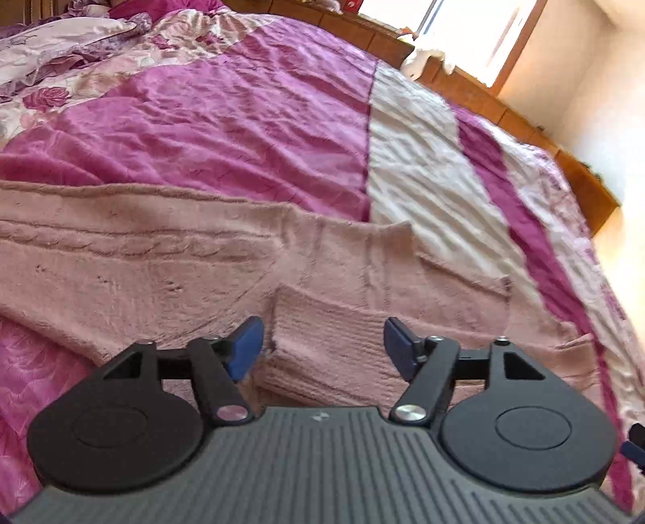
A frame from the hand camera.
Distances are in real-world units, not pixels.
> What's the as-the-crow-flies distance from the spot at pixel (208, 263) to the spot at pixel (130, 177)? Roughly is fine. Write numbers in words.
twelve centimetres
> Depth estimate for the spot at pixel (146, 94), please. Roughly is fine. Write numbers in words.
thirty-six centimetres
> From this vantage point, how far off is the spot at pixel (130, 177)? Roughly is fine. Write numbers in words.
twenty-two centimetres
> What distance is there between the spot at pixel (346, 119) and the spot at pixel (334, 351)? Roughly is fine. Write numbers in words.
forty-nine centimetres
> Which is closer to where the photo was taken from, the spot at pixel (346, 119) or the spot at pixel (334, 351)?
the spot at pixel (334, 351)
